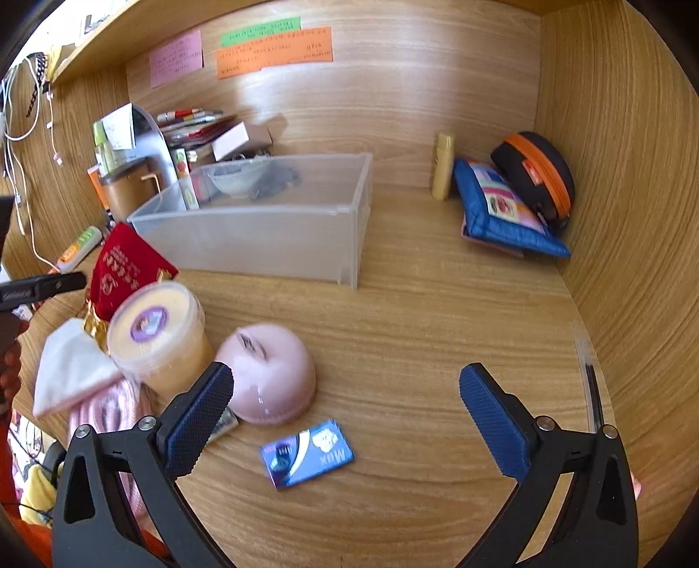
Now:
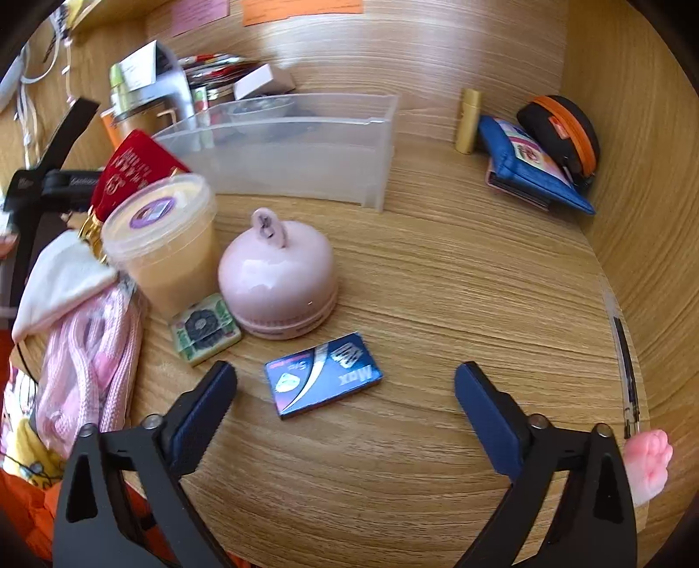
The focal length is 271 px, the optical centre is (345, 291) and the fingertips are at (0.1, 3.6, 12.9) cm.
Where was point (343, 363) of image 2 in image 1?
[322, 448]
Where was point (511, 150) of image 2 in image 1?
[484, 205]
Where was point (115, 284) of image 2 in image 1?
[124, 376]
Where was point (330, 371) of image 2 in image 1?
[312, 454]
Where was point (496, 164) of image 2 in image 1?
[469, 222]
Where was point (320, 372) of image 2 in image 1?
[304, 455]
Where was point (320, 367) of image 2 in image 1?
[304, 451]
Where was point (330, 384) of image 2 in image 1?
[313, 465]
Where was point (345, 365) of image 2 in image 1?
[324, 449]
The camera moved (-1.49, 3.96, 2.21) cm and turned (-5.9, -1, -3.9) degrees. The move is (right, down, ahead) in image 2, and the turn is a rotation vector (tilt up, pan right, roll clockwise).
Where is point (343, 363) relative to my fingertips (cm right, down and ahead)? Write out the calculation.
In image 1: (322, 448)
Lens distortion: too large to triangulate
Estimated depth ~ 12.0 cm
Right of the camera = (x - centre x) * depth / focal length = (343 - 345) * 12.0 / 271 = -0.1 cm
Down from the camera = (y - centre y) * depth / focal length = (363 - 291) * 12.0 / 271 = 3.2 cm
Offset = (right, down, depth) - fingertips = (-0.1, 3.2, 12.0) - (0.1, 3.6, 12.9) = (-0.2, -0.4, -0.9) cm
Between the fingers? yes
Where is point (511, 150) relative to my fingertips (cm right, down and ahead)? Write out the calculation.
In image 1: (484, 205)
Lens distortion: too large to triangulate
Estimated depth ~ 20.5 cm
Right of the camera ~ 16.6 cm
Down from the camera ~ -14.0 cm
Offset = (right, down, depth) - fingertips = (16.6, -14.0, 20.5) - (0.1, 3.6, 12.9) = (16.5, -17.6, 7.6) cm
Between the fingers? no
